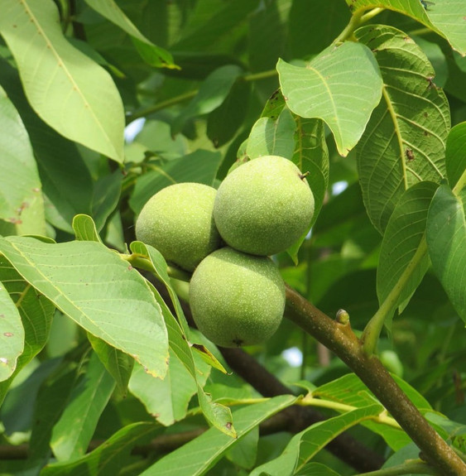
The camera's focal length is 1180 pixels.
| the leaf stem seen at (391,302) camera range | 56 centimeters. |
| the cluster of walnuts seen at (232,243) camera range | 54 centimeters. |
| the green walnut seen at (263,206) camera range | 53 centimeters. |
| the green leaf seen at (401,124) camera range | 61 centimeters. |
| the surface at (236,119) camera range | 89 centimeters. |
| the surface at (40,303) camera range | 54 centimeters. |
